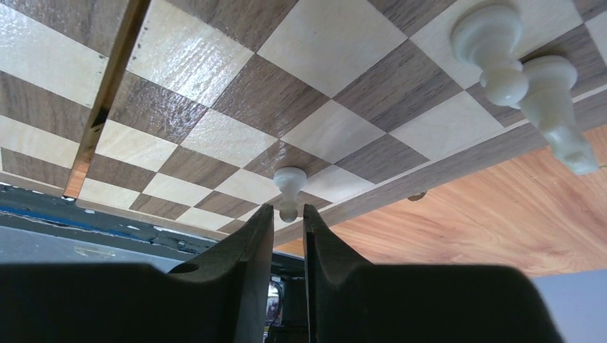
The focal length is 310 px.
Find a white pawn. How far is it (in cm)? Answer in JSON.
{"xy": [289, 176], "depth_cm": 14.3}
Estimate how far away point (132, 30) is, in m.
0.084
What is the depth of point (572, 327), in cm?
41.7
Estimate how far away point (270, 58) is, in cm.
9.0
